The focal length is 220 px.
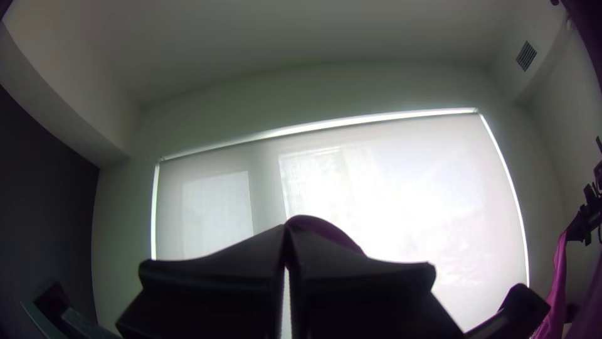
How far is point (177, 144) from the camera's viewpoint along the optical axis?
100.9 centimetres

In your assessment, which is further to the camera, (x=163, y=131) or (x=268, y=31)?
(x=163, y=131)

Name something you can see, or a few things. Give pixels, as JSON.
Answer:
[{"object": "shirt", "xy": [323, 230]}]

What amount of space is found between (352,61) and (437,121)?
57.0 cm

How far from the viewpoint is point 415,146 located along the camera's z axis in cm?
87.6

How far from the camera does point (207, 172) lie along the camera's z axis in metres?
0.946

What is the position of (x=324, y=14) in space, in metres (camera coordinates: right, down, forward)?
(0.176, -0.725, 0.777)

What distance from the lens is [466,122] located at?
34.62 inches

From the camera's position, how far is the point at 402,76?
0.981 metres

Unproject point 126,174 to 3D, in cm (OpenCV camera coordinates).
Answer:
(-91.8, 0.6, 100.1)

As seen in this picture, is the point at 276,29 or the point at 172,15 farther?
the point at 276,29

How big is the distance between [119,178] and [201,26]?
3.120 feet

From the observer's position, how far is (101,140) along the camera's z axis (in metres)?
0.824

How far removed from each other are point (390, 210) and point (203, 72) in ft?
3.707

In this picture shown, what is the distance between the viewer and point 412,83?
96.0 cm

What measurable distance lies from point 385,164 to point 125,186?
4.397ft

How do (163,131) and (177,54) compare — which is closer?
(177,54)

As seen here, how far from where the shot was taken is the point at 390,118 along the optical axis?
92.1cm
